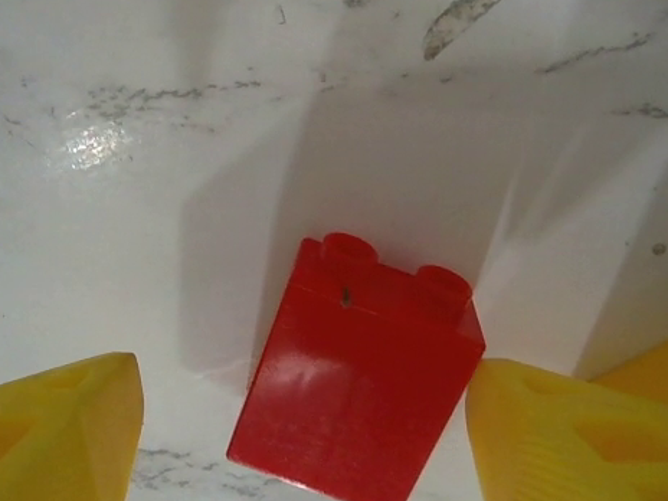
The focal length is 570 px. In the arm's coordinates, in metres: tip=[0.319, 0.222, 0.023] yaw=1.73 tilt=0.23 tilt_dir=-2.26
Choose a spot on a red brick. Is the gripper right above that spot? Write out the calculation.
Red brick: at (360, 379)
Where the gripper would land: (305, 386)
Gap right in the picture ~ 0.009 m
Gap up in the picture ~ 0.004 m
Picture right, in the arm's axes = (cos(yaw), sin(yaw)) = (cos(1.73), sin(1.73)) = (-0.159, 0.987)
Picture up, in the arm's axes = (-sin(yaw), cos(yaw)) = (-0.987, -0.159)
Move = gap right * picture right + gap up * picture up = 0.009 * (-0.159, 0.987) + 0.004 * (-0.987, -0.159) = (-0.005, 0.008) m
Goal = tip + move = (0.319, 0.222) + (-0.005, 0.008) = (0.314, 0.230) m
Distance to move = sqrt((-0.005)**2 + 0.008**2) = 0.009 m
Lined up (within 0.02 m)? 0.009 < 0.02, so yes
